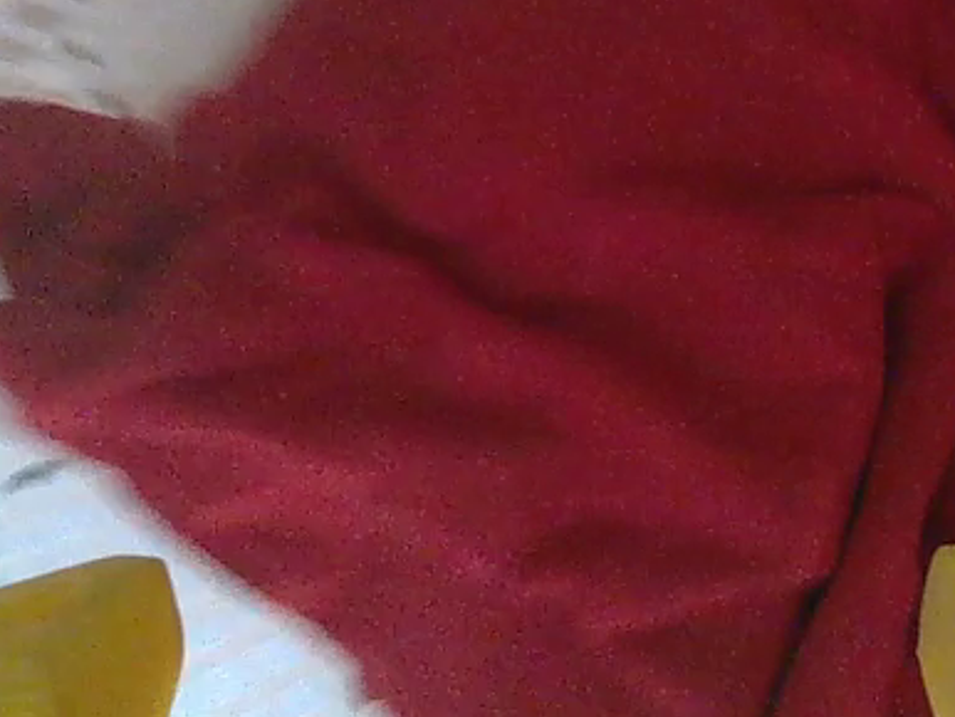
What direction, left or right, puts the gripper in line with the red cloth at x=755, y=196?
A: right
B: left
A
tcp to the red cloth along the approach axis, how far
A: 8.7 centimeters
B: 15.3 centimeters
A
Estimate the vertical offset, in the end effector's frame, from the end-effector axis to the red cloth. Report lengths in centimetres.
up by 0.4 centimeters
